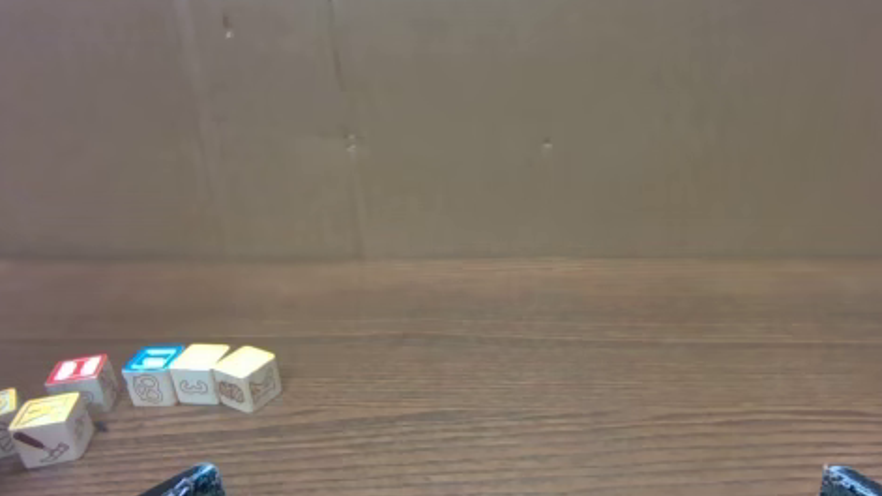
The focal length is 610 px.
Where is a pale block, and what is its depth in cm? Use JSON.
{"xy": [246, 373], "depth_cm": 39.7}
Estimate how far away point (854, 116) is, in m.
0.559
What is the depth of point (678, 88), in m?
0.552
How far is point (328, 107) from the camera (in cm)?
57.1
